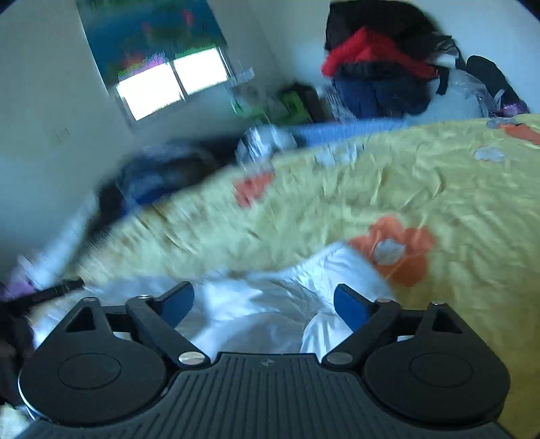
Camera-to-point at (104, 202) range?
The scene depth at the point at (104, 202) is 84.8 centimetres.
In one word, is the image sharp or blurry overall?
Blurry
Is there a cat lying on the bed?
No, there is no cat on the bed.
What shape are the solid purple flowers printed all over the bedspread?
The large flowers on the bedspread are not purple; they are orange-red.
Compute the depth of the bedspread located at (422, 176) in camera coordinates.
Looking through the camera, the bedspread located at (422, 176) is about 30.0 centimetres away.
Is the point at (65, 140) at less than 60 centimetres from the camera? (Y/N)
N
Is the point at (101, 252) located more distant from the camera compared to the point at (347, 39)? (Y/N)
N
